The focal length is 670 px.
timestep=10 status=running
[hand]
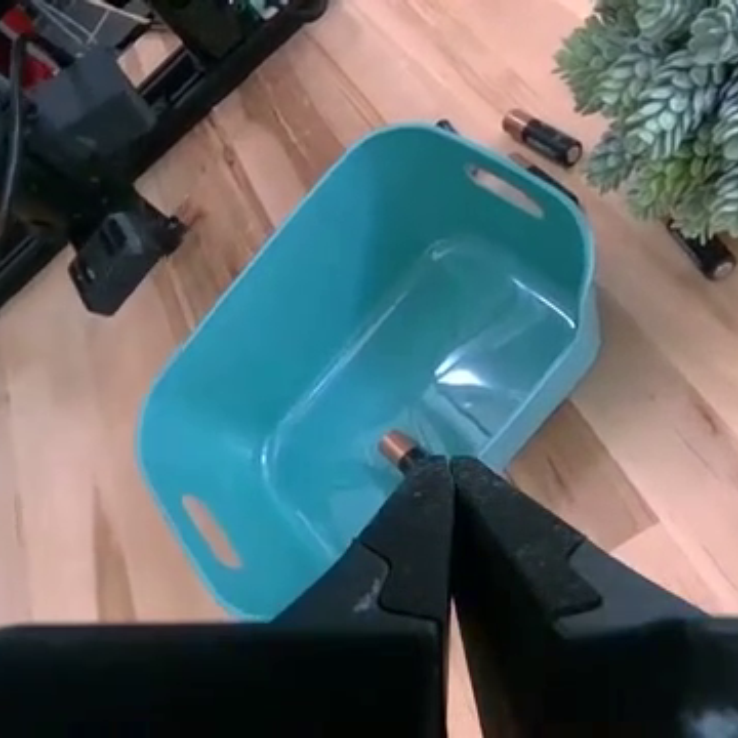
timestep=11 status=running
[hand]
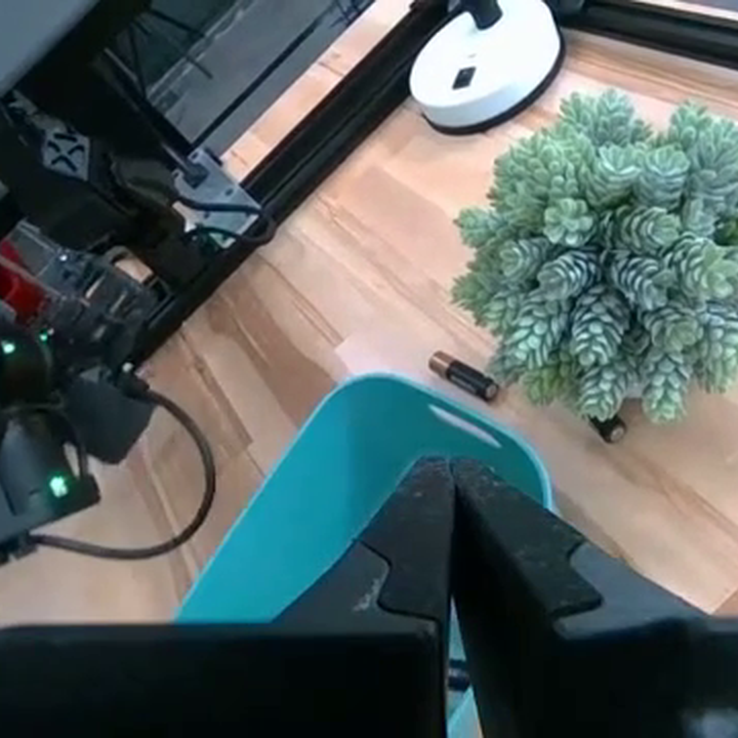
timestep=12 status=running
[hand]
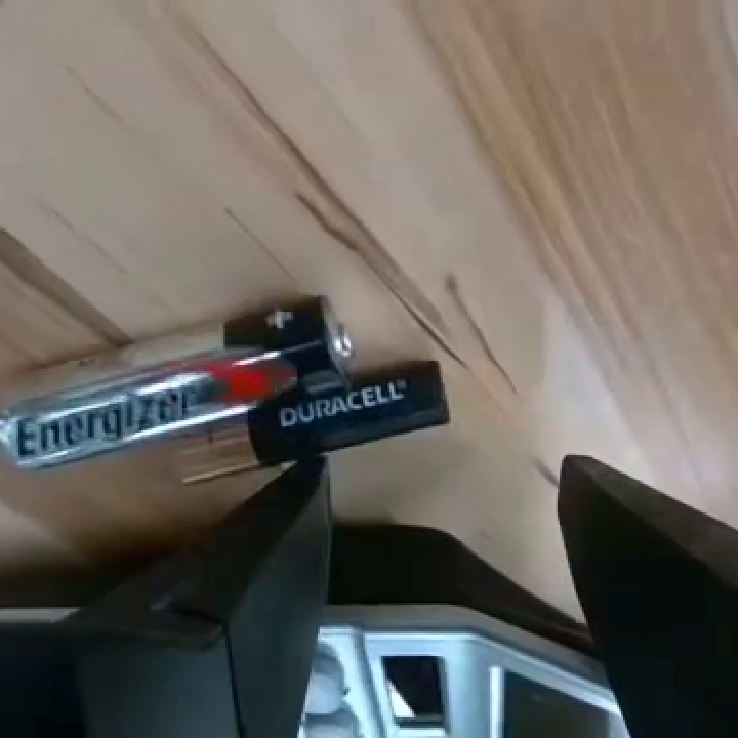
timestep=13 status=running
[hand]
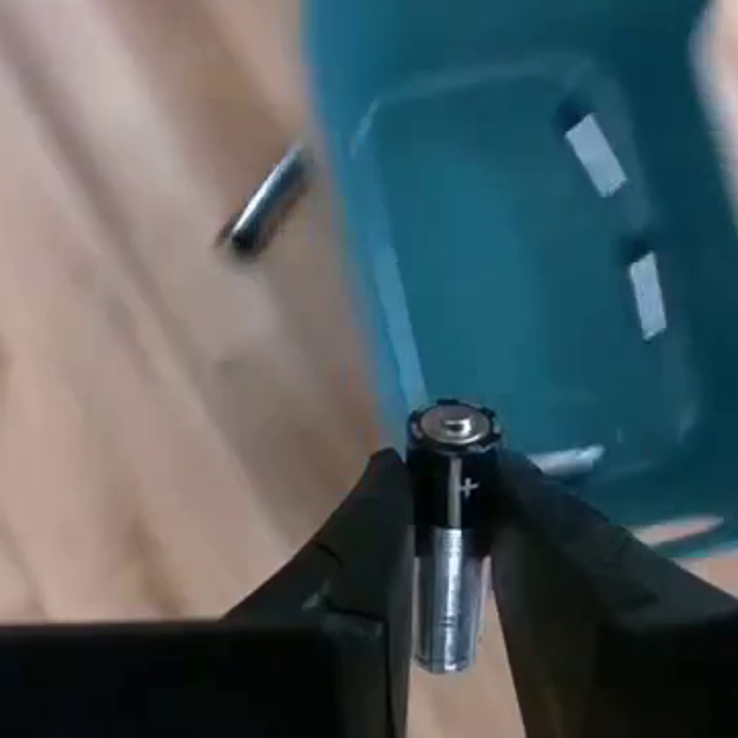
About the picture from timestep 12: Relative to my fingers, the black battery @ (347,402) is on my left.
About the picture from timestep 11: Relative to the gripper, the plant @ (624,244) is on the right.
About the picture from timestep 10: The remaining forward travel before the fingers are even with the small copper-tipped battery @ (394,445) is 20 cm.
